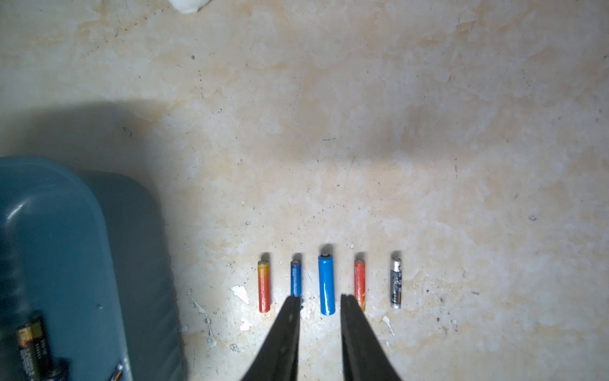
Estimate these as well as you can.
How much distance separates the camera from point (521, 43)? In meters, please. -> About 0.202 meters from the camera.
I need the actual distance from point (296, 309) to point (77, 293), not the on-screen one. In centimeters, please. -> Close to 24.3 centimeters.
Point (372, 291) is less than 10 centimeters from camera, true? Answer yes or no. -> no
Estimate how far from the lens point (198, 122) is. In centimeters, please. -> Maybe 20.0 centimeters.
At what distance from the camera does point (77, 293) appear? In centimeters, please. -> It's about 19.7 centimeters away.
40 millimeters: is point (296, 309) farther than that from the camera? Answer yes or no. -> yes
